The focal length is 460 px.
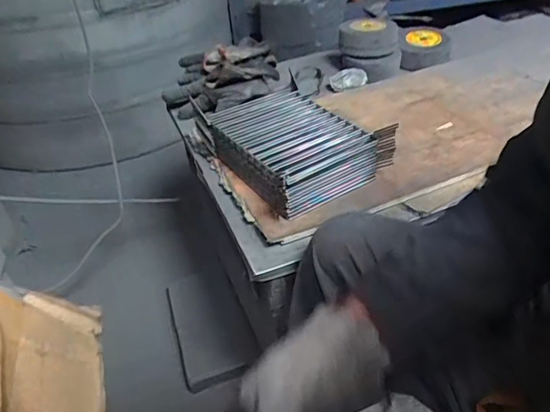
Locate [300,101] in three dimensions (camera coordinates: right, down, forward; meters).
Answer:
(0.049, -0.195, 0.847)

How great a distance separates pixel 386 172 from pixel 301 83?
16.21 inches

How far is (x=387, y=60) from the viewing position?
43.11 inches

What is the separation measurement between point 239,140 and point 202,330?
19.92 inches

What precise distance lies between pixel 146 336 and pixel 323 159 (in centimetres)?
73.4

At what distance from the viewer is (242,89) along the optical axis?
0.935m

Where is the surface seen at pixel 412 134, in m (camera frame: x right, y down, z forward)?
(0.269, -0.140, 0.873)

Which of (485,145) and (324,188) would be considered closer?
(324,188)

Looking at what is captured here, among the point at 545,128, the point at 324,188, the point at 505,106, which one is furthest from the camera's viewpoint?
the point at 505,106

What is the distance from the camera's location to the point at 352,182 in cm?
73.5

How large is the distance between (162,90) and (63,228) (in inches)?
22.29

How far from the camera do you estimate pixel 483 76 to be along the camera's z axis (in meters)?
1.059

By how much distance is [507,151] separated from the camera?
0.421 meters

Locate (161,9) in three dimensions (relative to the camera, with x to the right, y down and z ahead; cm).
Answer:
(-37.3, -64.6, 153.1)

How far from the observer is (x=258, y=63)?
1.000 meters

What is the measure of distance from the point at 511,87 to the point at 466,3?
176.6 cm

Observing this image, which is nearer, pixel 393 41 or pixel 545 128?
pixel 545 128

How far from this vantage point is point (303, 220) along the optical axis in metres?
0.693

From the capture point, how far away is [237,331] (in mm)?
1054

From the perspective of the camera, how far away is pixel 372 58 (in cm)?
107.1

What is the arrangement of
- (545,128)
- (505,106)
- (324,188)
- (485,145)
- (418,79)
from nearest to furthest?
(545,128) < (324,188) < (485,145) < (505,106) < (418,79)

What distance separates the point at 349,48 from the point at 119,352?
912 millimetres
